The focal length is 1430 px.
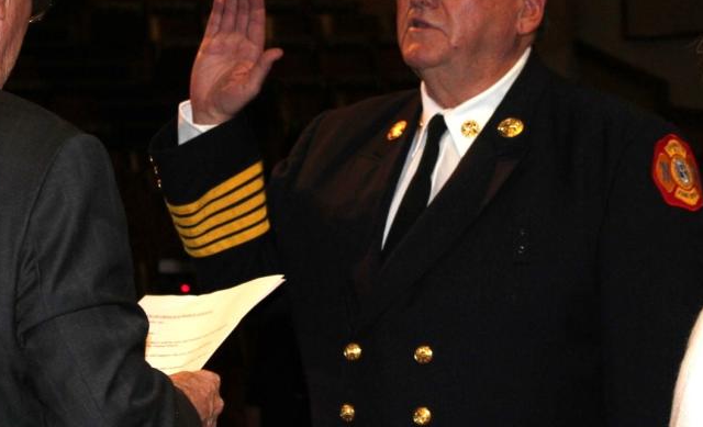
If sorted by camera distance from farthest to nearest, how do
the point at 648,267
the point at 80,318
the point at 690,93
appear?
the point at 690,93 → the point at 648,267 → the point at 80,318

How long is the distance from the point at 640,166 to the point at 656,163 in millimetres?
28

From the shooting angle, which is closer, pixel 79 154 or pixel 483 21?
pixel 79 154

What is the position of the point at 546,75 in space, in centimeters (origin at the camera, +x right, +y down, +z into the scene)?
(29, -20, 210)

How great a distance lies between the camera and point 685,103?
10714 mm

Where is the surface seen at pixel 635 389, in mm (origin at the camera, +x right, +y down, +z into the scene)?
(363, 225, 1830)

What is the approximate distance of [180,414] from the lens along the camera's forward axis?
1.52 metres

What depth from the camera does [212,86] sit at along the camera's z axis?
6.92ft

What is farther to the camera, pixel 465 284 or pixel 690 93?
pixel 690 93

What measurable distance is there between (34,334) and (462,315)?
2.30 feet

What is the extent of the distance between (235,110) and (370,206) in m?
0.26

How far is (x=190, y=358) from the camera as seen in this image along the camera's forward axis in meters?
1.67

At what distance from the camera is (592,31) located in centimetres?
1137

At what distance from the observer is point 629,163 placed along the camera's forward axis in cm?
193

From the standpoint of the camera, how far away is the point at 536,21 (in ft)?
6.96

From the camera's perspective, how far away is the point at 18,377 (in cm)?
142

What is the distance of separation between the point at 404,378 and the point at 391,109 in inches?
18.7

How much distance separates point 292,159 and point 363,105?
5.5 inches

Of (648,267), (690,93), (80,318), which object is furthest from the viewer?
(690,93)

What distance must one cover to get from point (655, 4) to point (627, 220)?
938 cm

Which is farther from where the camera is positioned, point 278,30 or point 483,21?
point 278,30

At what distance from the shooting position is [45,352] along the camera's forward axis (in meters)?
1.39

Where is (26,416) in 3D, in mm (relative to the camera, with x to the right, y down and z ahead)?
(-327, 205, 1441)
